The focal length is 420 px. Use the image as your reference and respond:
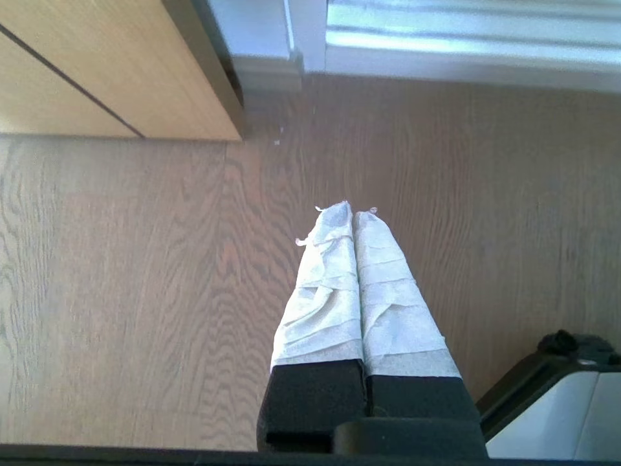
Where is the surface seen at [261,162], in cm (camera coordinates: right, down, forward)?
(-8.0, -11.4, 68.3)

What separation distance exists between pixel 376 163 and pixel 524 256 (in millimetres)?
275

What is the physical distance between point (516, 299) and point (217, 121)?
52.3cm

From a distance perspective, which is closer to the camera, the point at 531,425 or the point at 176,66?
the point at 531,425

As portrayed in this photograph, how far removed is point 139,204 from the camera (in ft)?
2.224

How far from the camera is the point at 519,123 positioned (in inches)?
26.86

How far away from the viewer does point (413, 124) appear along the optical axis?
26.99 inches

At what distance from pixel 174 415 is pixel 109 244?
0.287 metres

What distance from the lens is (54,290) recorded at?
66.7 centimetres

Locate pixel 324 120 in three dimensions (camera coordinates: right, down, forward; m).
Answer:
(0.022, -0.182, 0.689)

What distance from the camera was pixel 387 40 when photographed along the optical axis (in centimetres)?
62.7

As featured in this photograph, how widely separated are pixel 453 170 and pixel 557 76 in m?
0.214

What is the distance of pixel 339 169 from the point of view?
2.231 feet

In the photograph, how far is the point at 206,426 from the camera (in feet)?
2.110

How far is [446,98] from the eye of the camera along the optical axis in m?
0.689

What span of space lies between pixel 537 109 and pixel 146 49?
59.5cm

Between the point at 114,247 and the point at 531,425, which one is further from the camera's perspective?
the point at 114,247

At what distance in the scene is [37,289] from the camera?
66.8cm

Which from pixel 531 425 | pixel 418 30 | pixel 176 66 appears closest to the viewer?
pixel 531 425

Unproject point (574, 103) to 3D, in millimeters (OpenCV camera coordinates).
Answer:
(426, -208, 684)

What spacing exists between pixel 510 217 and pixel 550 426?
1.173ft

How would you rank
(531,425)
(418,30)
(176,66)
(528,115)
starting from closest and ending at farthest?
1. (531,425)
2. (176,66)
3. (418,30)
4. (528,115)
